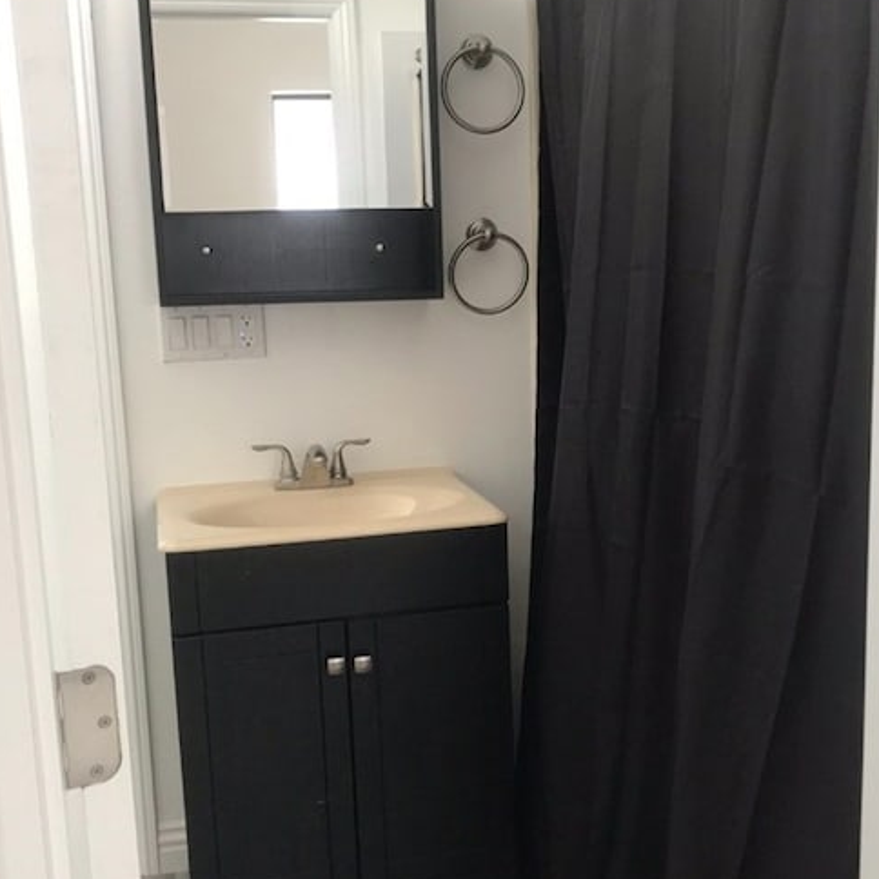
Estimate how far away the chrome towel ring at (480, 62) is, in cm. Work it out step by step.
Edges: (483, 36), (483, 138)
Physical size ≈ 21.3 cm
Size in the image = 138 - 36 = 102 px
Focal length ≈ 1140 px
Depth = focal length × physical size / size in the image = 1140 × 21.3 / 102 = 238.1 cm
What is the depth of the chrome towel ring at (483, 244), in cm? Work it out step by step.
Edges: (487, 217), (487, 318)
Physical size ≈ 21.7 cm
Size in the image = 318 - 217 = 101 px
Depth = focal length × physical size / size in the image = 1140 × 21.7 / 101 = 244.9 cm
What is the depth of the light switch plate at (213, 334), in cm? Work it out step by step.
Edges: (160, 337), (266, 331)
Physical size ≈ 22.0 cm
Size in the image = √((266 - 160)² + (337 - 331)²) = 106 px
Depth = focal length × physical size / size in the image = 1140 × 22.0 / 106 = 236.6 cm
